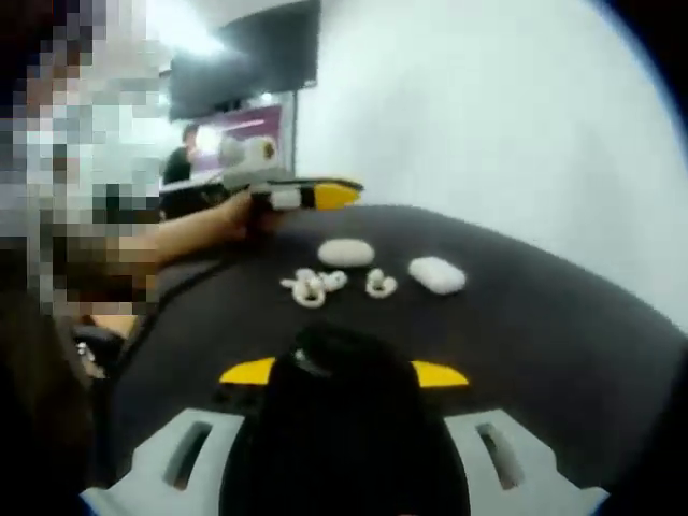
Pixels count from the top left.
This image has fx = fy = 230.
Between the surface at x=328, y=267 and the surface at x=441, y=286, the one more in the foreground is the surface at x=441, y=286.
Between the surface at x=315, y=167 and the surface at x=235, y=209, the one more in the foreground is the surface at x=235, y=209.
Between the surface at x=264, y=241 and the surface at x=305, y=198, the one more in the foreground is the surface at x=305, y=198.
The z-distance from the camera to the surface at x=318, y=187 is 0.249 m.
